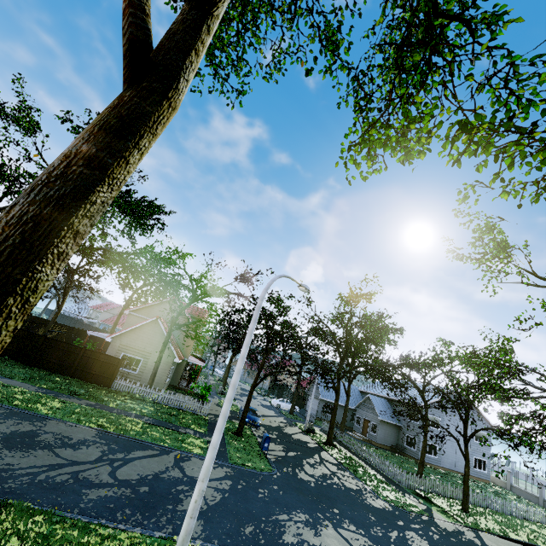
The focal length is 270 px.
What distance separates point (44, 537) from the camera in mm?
6598

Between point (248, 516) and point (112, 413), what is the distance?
10.8 meters

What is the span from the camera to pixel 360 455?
2675 cm

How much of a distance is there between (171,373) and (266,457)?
14.9 metres

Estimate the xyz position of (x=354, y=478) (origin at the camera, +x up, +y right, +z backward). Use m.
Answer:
(-14.57, 5.79, -19.39)

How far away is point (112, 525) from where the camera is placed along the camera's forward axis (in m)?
7.67

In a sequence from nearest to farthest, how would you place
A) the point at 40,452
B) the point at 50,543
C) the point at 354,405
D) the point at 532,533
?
the point at 50,543, the point at 40,452, the point at 532,533, the point at 354,405

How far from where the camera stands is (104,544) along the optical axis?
6918 millimetres

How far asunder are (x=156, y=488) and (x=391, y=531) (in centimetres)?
1100

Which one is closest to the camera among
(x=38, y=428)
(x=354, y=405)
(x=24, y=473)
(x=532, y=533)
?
(x=24, y=473)

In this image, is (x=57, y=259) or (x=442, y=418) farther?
(x=442, y=418)

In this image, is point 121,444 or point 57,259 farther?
point 121,444

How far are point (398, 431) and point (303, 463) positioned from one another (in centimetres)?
2351

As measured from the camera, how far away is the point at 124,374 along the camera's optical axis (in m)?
25.2

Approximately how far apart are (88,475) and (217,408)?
63.6ft

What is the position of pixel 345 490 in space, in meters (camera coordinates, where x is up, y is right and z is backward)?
(-13.00, 4.35, -16.28)

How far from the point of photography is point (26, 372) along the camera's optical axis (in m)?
19.0

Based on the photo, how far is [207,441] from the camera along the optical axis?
675 inches

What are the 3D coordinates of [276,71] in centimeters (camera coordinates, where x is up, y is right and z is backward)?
(1135, 22, -1536)

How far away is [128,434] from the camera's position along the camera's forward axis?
46.9ft

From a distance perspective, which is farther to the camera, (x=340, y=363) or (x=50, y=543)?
(x=340, y=363)

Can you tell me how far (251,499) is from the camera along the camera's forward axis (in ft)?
38.3

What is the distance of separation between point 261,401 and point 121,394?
2947 cm
